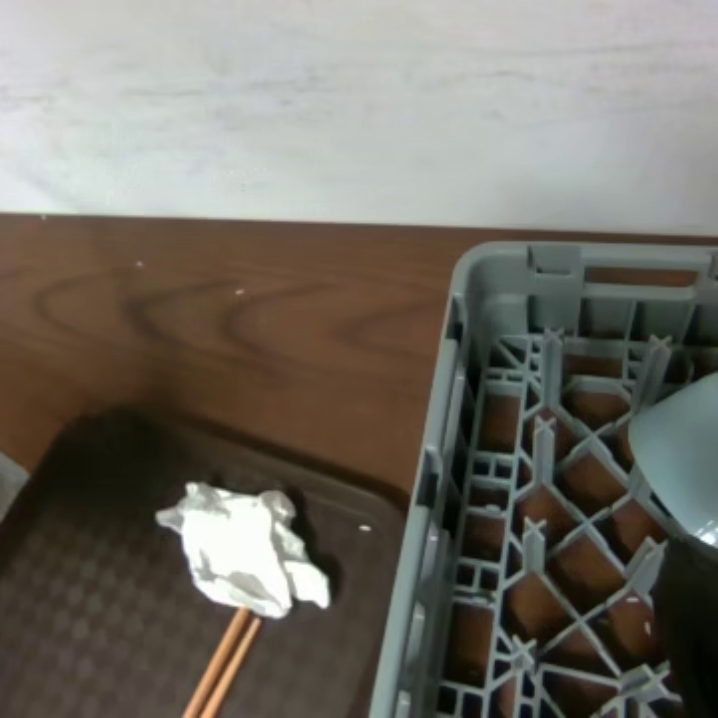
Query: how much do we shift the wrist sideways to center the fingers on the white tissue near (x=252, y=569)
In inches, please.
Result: 2.0 in to the left
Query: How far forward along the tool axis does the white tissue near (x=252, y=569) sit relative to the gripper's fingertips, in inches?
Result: About 9.6 in
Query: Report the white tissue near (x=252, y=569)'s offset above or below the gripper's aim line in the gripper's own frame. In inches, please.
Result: 8.7 in down
